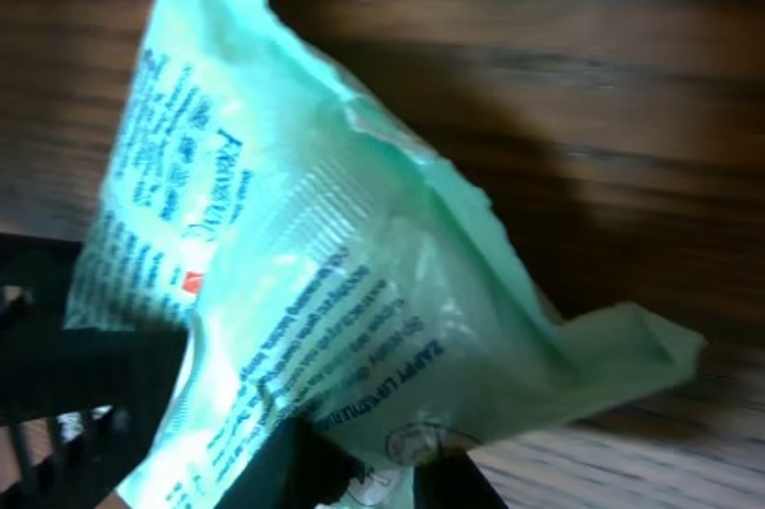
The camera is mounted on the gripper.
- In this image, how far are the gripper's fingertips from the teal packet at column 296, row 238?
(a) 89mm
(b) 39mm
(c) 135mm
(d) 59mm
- b
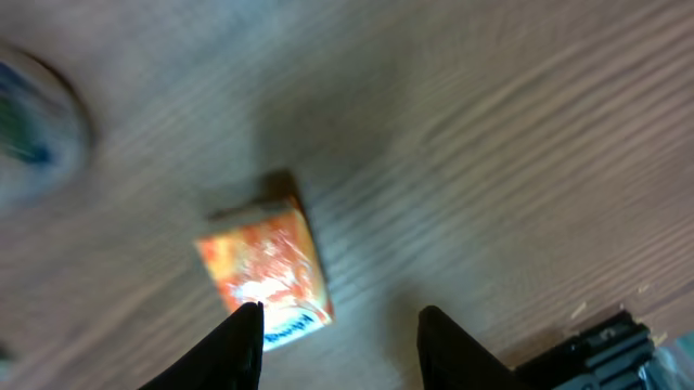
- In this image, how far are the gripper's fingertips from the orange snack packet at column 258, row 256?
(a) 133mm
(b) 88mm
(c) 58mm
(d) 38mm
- b
